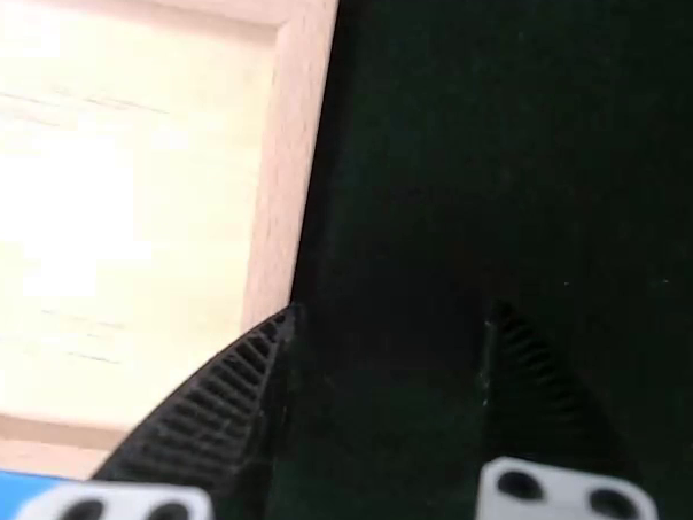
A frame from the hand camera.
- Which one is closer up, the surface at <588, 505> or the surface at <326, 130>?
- The surface at <588, 505>.
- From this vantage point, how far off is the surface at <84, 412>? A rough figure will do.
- 14 centimeters.
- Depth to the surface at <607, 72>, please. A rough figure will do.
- 11 centimeters.
